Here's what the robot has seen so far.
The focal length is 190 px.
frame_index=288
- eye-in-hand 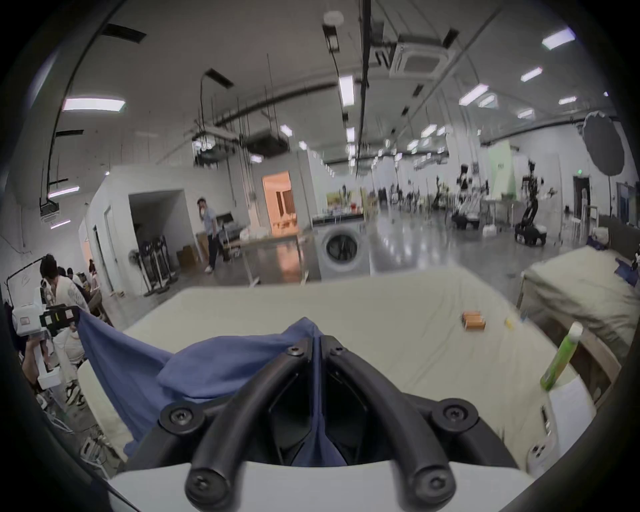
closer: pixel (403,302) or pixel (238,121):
pixel (403,302)
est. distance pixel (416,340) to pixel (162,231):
759.1 centimeters
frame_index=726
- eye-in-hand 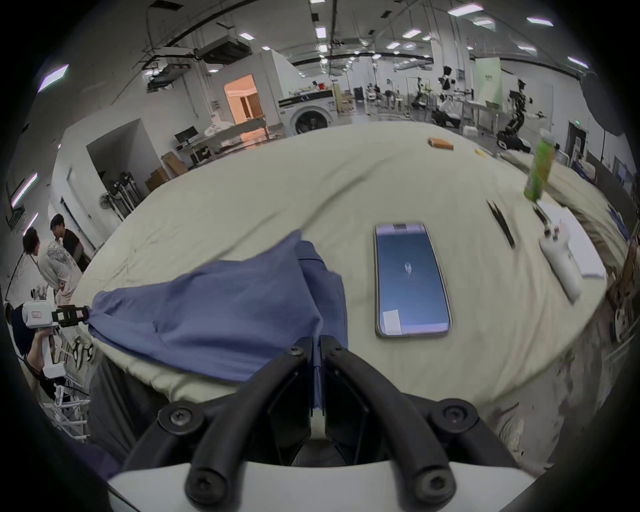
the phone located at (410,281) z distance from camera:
18.6 centimeters
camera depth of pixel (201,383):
14.4 centimeters
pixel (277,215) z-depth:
34.2 centimeters
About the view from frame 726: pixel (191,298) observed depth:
16.8 centimeters
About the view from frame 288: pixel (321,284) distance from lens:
107.7 centimeters
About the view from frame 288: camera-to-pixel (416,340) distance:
52.0 centimeters
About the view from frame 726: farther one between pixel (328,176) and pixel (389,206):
pixel (328,176)
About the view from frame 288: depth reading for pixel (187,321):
83.9 centimeters
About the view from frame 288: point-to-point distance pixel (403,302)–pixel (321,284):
48.2 centimeters
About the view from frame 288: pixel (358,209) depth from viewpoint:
209.2 centimeters
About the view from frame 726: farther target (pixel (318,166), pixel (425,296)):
pixel (318,166)
